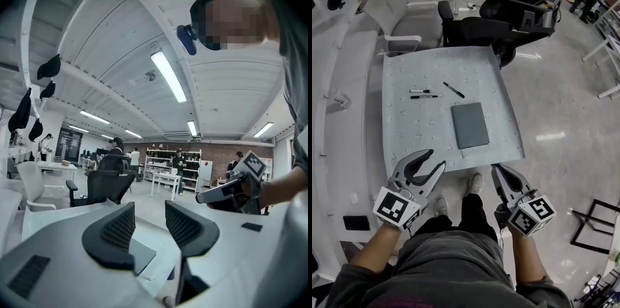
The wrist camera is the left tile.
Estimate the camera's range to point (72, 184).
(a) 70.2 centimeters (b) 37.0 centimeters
a
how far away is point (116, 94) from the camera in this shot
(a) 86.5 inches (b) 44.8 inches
a
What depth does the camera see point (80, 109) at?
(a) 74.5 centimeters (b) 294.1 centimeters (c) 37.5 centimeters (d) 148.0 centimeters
b
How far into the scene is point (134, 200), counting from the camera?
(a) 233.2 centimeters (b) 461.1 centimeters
a
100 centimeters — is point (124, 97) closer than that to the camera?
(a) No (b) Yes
a
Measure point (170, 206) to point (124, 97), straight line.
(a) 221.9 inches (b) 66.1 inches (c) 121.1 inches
c
